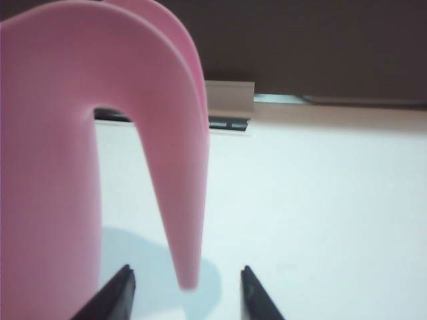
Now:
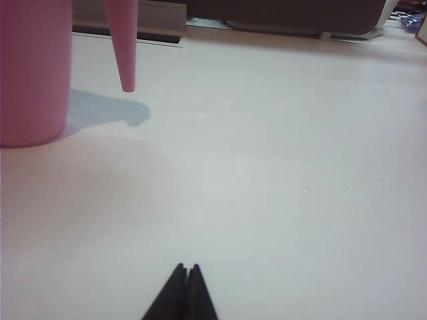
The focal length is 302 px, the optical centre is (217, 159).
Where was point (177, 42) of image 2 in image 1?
[244, 129]
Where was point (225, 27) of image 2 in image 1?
[302, 102]
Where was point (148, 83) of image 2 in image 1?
[208, 200]
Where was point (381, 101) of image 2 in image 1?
out of view
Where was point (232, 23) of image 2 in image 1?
[310, 97]
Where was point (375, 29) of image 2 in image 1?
out of view
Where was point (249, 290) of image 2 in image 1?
out of view
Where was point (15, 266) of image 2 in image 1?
out of view
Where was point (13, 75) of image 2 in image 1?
out of view
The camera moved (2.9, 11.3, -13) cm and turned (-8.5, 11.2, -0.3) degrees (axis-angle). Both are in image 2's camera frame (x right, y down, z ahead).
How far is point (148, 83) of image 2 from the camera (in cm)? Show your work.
Match in image 1: (208, 200)
Lens distortion: small
Corrected for the turn = (208, 200) rotated by (8.5, -11.2, 0.3) degrees = (148, 155)
Disparity in y = 155 − 83 = 72 px
Pixels from centre = 155 − 159 = -4 px
Depth = (focal length × move down − pixels from centre × move ahead) / disparity = (302 × 11.3 − (-4) × (-13)) / 72 = (3412.6 − 52) / 72 = 3360.6 / 72 = 46.7 cm
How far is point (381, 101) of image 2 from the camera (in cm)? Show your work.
Match in image 1: out of view, so can't triangulate
Depth by eye ≈ 48.0 cm
